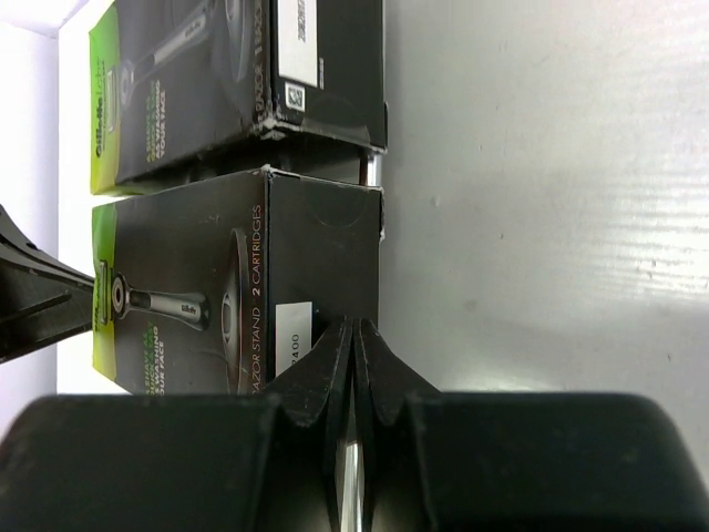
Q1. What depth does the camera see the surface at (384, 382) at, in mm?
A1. About 88 mm.

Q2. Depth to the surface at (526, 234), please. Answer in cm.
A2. About 15.9 cm.

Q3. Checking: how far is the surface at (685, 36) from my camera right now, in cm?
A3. About 12.5 cm.

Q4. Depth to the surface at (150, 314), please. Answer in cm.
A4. About 19.2 cm.

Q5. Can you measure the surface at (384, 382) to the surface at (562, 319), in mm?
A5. About 92 mm.

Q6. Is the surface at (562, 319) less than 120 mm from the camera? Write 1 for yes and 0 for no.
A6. 0

